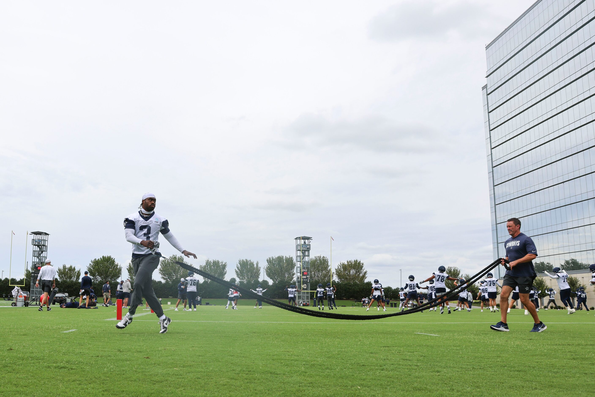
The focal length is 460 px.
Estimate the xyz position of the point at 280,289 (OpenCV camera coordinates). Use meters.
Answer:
(-2.73, 14.31, 72.69)

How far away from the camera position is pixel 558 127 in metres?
71.1

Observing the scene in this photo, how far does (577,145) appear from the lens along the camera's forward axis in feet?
220

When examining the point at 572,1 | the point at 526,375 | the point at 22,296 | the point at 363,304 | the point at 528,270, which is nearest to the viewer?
the point at 526,375

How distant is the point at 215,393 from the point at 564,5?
83.7 meters

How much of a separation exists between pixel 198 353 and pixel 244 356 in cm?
53

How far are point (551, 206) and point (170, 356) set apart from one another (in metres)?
79.0

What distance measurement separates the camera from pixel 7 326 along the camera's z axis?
873 cm

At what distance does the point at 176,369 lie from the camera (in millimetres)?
4102

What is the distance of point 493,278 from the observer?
2530 centimetres

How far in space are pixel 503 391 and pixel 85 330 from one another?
6683 millimetres

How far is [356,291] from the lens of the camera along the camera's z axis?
67.3 m

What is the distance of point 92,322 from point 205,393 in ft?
26.2

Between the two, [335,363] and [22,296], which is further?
[22,296]

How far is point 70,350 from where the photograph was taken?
505cm

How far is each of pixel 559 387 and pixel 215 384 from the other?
107 inches

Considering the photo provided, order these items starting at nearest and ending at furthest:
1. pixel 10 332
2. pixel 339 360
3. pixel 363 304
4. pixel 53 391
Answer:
pixel 53 391
pixel 339 360
pixel 10 332
pixel 363 304

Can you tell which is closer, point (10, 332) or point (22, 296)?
point (10, 332)

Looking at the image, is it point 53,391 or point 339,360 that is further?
point 339,360

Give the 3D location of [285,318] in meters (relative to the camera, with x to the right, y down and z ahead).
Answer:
(-0.37, 3.64, 14.09)

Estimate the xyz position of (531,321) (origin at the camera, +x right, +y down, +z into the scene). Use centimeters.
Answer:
(657, 347, 1305)

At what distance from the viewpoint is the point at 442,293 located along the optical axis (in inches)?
898

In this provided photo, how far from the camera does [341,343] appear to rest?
6.36m
